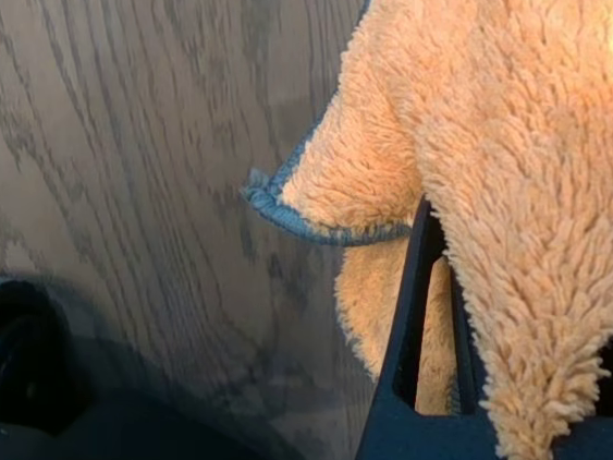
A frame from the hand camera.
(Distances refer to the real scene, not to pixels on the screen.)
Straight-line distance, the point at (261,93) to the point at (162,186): 10 centimetres.
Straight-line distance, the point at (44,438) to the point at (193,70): 23 centimetres.
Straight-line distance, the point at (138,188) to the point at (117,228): 4 centimetres.
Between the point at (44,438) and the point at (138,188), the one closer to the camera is the point at (44,438).
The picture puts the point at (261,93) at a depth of 44 centimetres.
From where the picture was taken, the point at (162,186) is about 49 centimetres away.
